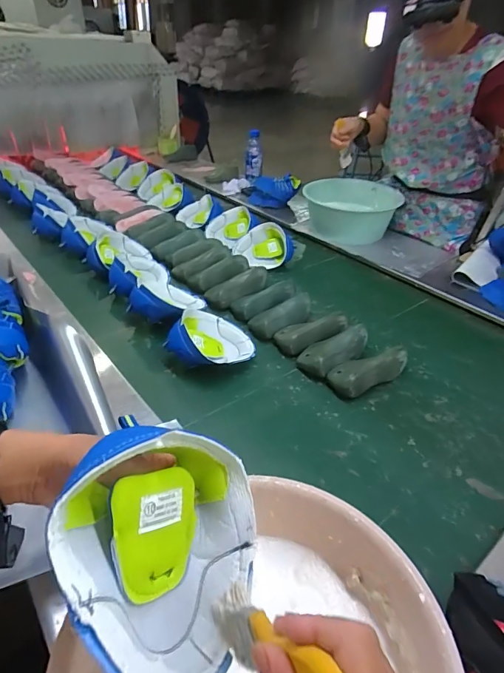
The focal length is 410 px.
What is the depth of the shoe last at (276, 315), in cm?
95.5
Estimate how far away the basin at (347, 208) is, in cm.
139.7
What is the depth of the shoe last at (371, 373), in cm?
80.6
